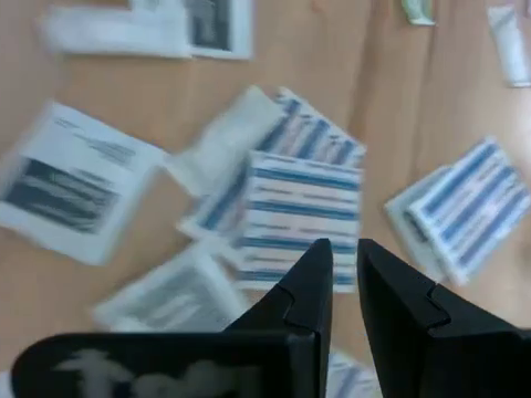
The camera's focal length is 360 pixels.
How much more forward travel do the fingers need to be level with the striped paper packet at <303, 137>? Reply in plain English. Roughly 3.6 inches ahead of the tips.
How far is the blue-striped strip at <438, 199> from the end effector fingertips? Reply in plain English. roughly 4.7 inches
If I want the fingers aimed exactly at the striped paper packet at <303, 137>, how do I shift them without going forward? Reply in plain English. I'd say 0.7 inches left and 0.7 inches up.
